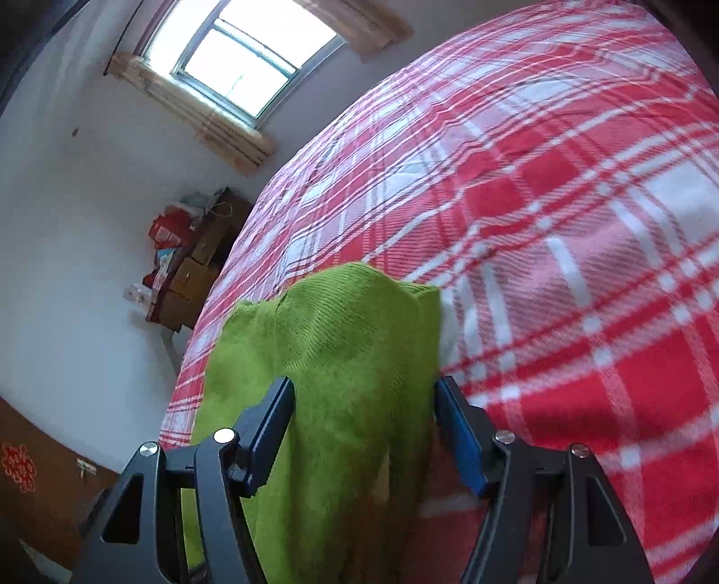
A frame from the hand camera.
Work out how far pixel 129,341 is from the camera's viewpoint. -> Around 141.7 centimeters.
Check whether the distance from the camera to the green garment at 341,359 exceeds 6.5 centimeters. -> Yep.
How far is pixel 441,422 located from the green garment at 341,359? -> Around 4.7 centimeters.
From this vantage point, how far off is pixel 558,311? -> Around 8.5 centimeters.
